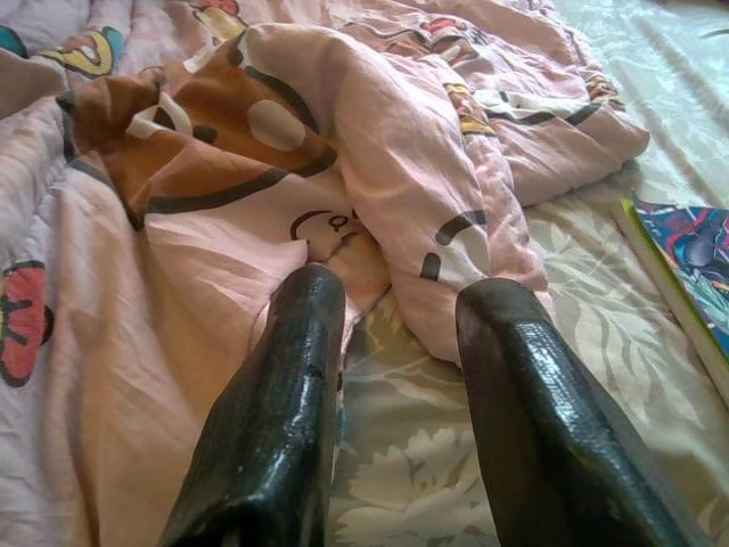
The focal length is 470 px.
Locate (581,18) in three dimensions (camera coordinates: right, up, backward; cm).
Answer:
(36.3, 43.3, -77.7)

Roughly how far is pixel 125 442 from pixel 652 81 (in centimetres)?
75.0

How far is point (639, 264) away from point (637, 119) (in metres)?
0.283

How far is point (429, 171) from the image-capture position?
29.8 cm

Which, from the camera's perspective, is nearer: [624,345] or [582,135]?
[624,345]

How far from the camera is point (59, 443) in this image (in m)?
0.223

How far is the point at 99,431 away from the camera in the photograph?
0.226 meters

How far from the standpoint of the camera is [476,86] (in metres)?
0.507

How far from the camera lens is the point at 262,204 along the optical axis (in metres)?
0.295

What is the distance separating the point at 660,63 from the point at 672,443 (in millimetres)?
641

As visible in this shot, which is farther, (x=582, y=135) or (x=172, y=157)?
(x=582, y=135)

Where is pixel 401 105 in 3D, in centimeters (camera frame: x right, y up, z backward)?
(2.2, 10.9, -29.8)

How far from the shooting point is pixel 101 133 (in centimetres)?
30.2

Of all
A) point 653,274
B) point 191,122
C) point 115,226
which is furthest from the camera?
point 653,274

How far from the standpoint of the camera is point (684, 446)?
28.0 centimetres

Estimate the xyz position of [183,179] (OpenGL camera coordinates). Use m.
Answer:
(-0.109, 0.056, -0.273)

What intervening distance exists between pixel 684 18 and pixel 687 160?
529 mm

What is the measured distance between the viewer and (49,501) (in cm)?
21.3

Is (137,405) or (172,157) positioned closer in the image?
(137,405)

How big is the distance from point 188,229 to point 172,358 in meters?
0.073

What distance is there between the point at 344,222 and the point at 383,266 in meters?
0.042

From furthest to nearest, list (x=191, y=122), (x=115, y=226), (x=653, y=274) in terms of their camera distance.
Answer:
(x=653, y=274)
(x=191, y=122)
(x=115, y=226)

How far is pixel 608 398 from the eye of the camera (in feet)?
0.208
